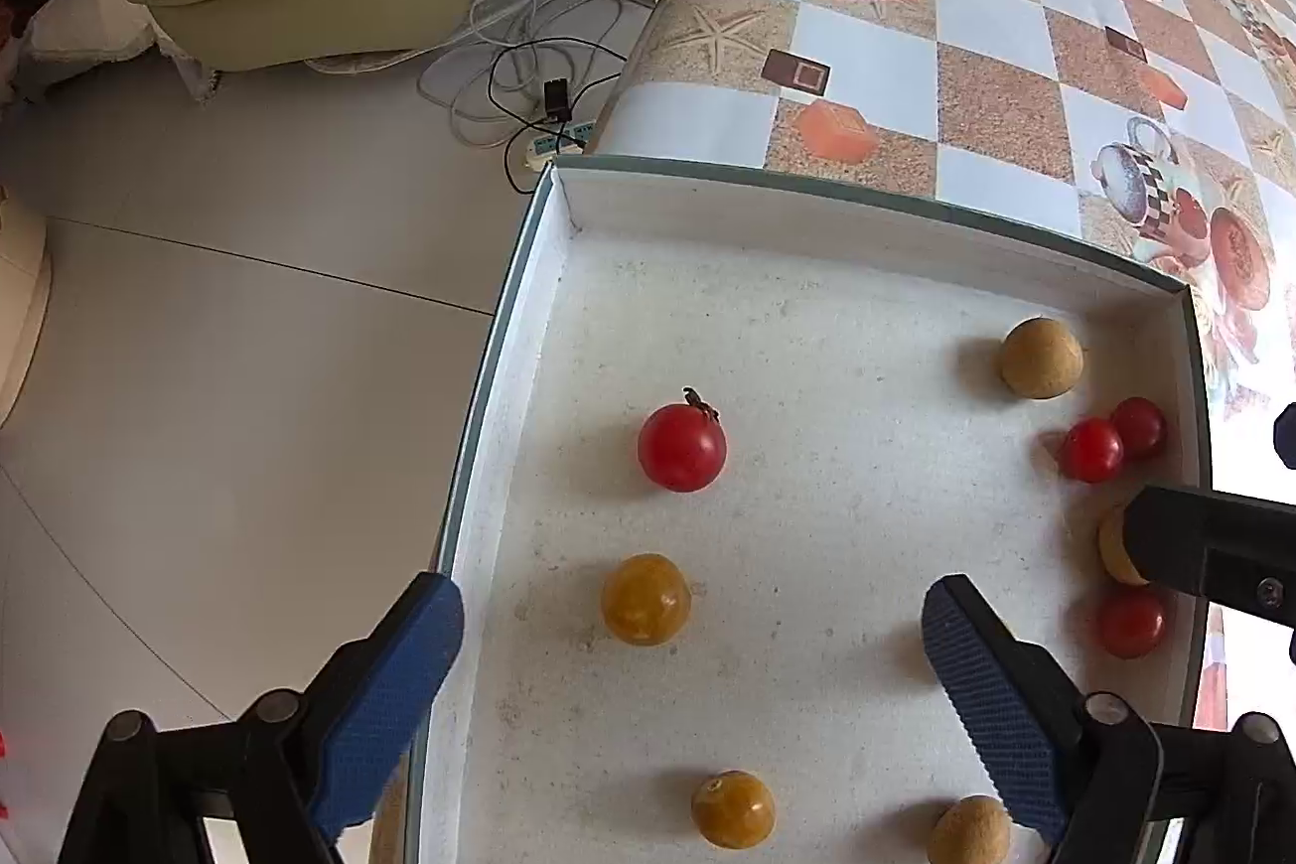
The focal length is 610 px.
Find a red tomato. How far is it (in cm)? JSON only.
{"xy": [682, 450], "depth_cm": 15.5}
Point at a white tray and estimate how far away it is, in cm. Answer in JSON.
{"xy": [842, 320], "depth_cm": 18.2}
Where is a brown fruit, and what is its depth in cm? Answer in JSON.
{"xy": [1041, 356], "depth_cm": 15.6}
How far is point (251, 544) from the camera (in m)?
0.76
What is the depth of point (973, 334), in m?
0.18
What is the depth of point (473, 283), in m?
0.84
